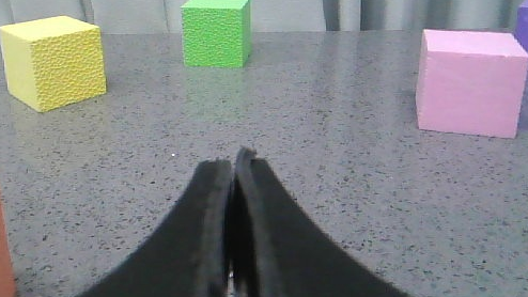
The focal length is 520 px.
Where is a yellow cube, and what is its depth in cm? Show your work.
Position in the image: (53, 63)
Edge pixels: (6, 71), (102, 55)
Apparent span = √((102 - 6)² + (71 - 55)²) = 97 px
Actual span ≈ 8.1 cm
Distance from the camera = focal length · actual span / apparent span = 520 · 8.1 / 97 = 43.4 cm
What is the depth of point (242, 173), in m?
0.112
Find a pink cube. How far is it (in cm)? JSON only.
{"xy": [471, 72], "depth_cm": 35.4}
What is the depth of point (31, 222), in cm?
27.8
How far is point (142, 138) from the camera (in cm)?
37.1
